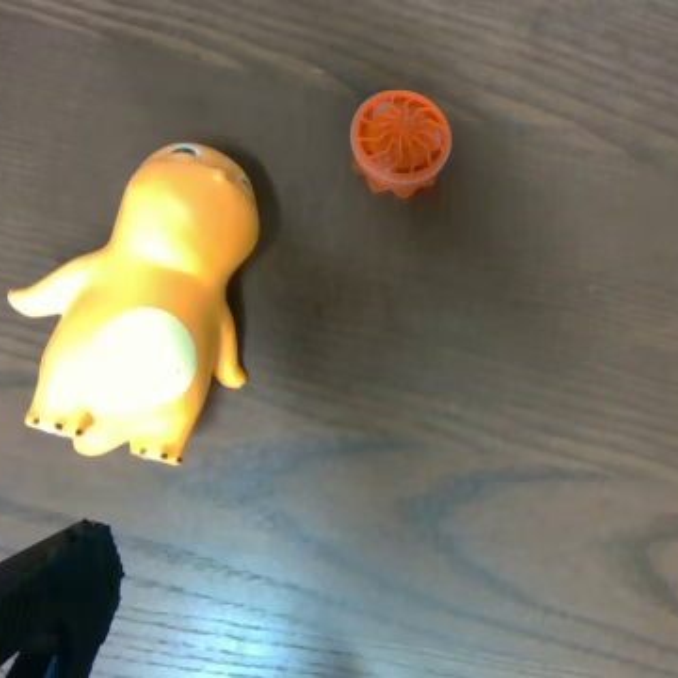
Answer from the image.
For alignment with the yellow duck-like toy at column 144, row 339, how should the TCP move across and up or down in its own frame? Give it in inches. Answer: The gripper should go 3.9 inches left and 1.3 inches down.
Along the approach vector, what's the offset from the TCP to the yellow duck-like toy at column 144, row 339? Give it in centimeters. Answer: 14.4 centimeters.
